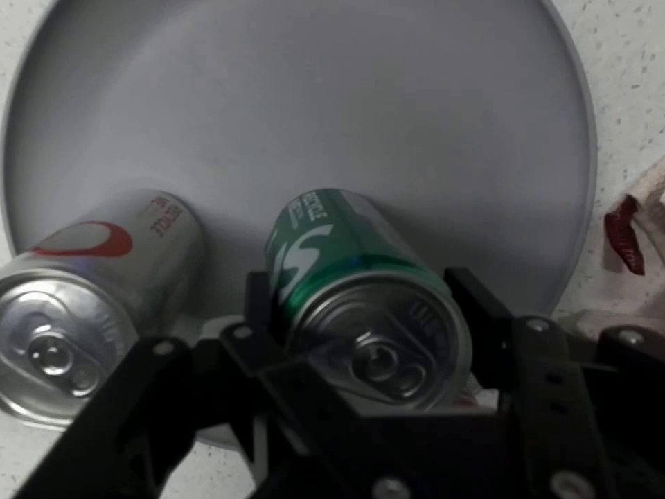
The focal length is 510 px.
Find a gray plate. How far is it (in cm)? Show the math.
Position in the image: (235, 102)
Opposite edges: (2, 158), (594, 158)
Apparent span = 594 − 2 = 592 px
Physical span ≈ 26.4 cm
Distance = focal length × physical span ÷ apparent span = 510 × 26.4 ÷ 592 = 22.7 cm
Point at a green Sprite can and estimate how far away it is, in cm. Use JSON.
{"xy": [370, 314], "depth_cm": 13.7}
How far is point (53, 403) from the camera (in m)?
0.153
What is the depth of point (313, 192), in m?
0.217
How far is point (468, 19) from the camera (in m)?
0.215
